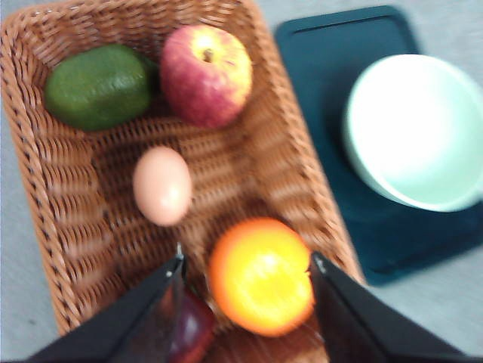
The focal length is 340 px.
If the orange at column 260, row 286 were pushed straight toward the egg at column 161, row 179, which way would it move from the camera's view, right or left? Format: JSON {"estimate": "left"}
Sorting by position in the frame with the lowest in the image listed first, which of the egg at column 161, row 179 or the apple at column 205, row 62 comes first? Format: JSON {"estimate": "the egg"}
Compared with the spot now at the image centre, does the egg at column 161, row 179 slip out of the picture later or earlier when the camera turns left? Format: JSON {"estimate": "later"}
